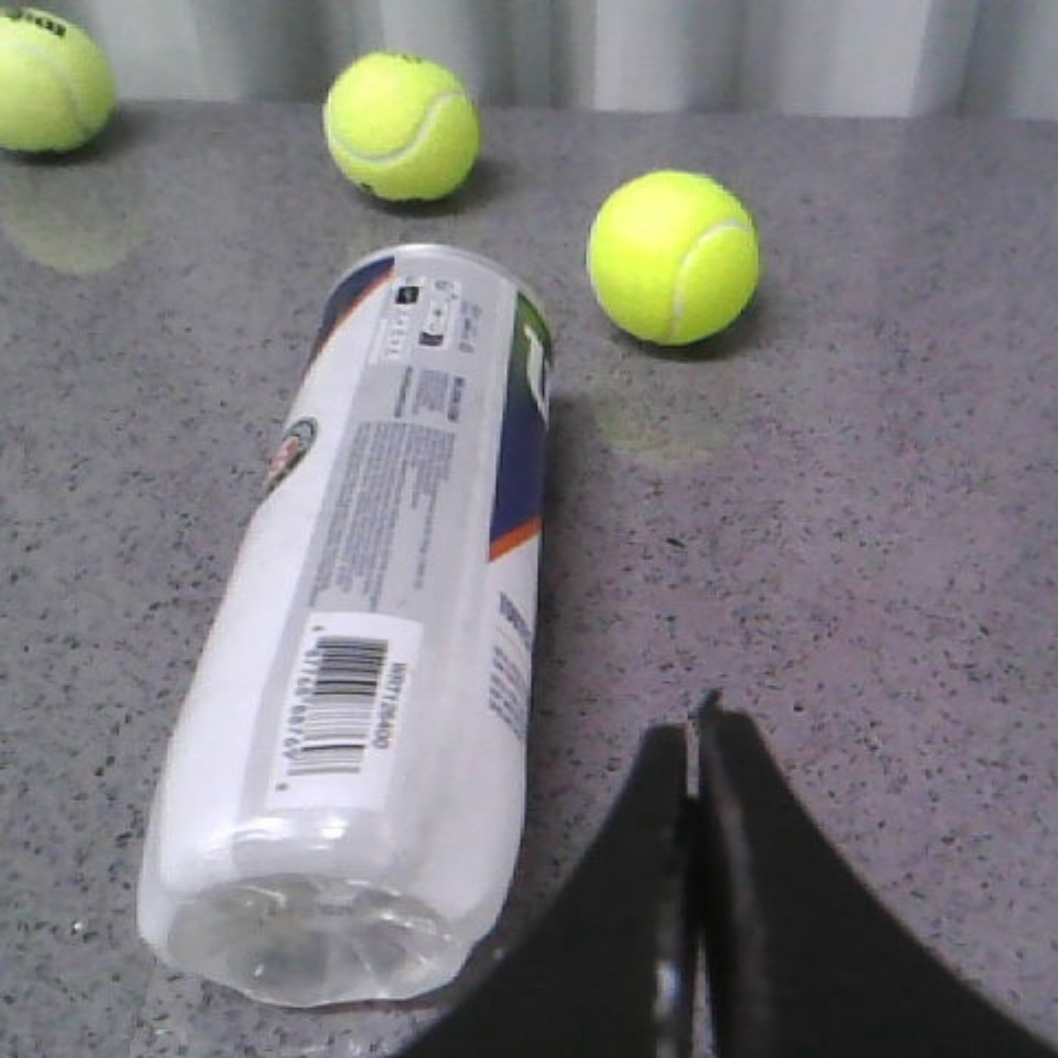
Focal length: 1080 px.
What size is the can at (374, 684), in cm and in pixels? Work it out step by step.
Actual span ≈ 21.2 cm
Edges: (285, 1004), (493, 263)
Span in the image = √((493 - 285)² + (1004 - 263)²) = 770 px
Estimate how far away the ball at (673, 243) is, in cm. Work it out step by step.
Actual span ≈ 6.4 cm
Edges: (673, 173), (673, 344)
Span in the image = 344 - 173 = 171 px
Distance from the camera = focal length · actual span / span in the image = 1080 · 6.4 / 171 = 40.4 cm
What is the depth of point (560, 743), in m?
0.295
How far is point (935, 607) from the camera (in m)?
0.343
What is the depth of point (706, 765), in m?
0.101
